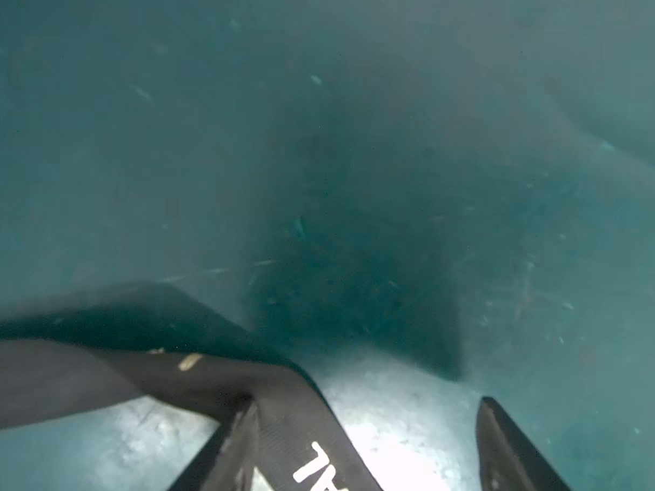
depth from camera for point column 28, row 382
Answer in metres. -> 0.099m from the camera.
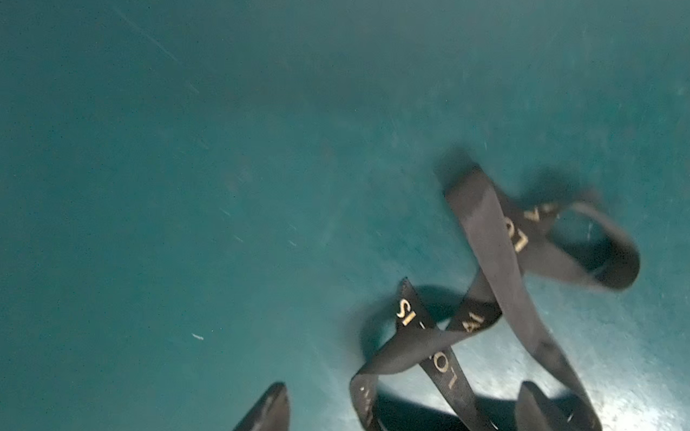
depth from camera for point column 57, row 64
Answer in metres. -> 0.254m from the camera.
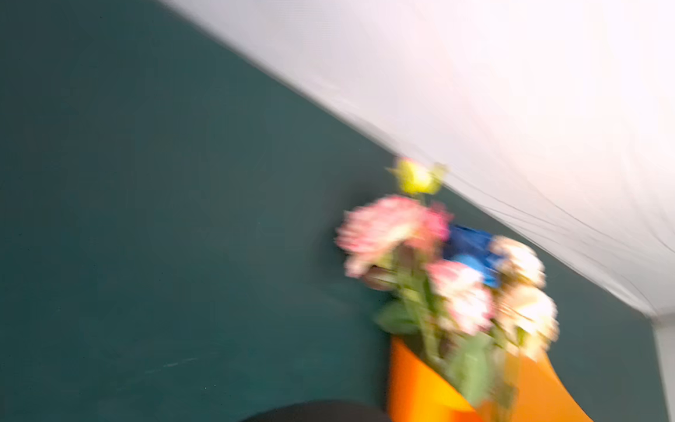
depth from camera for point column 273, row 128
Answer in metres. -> 0.340m from the camera.
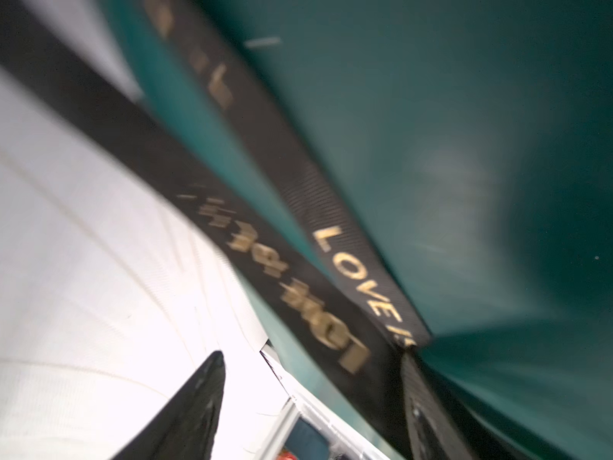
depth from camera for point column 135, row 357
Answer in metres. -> 0.199m from the camera.
